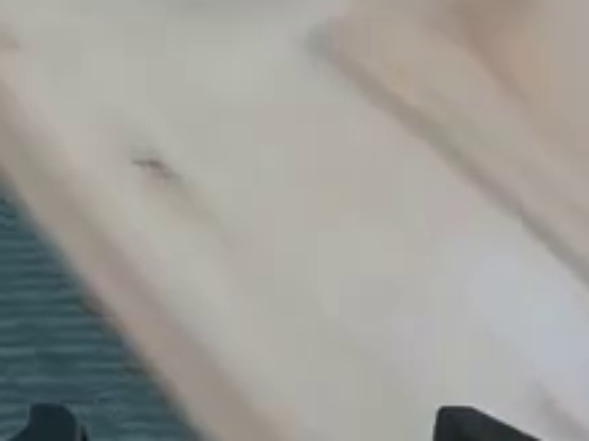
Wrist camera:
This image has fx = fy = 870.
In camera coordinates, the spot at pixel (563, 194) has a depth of 212 millimeters.
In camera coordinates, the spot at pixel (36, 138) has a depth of 251 millimeters.
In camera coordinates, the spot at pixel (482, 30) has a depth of 235 millimeters.
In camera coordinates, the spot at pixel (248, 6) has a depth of 255 millimeters.
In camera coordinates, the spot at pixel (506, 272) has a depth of 207 millimeters.
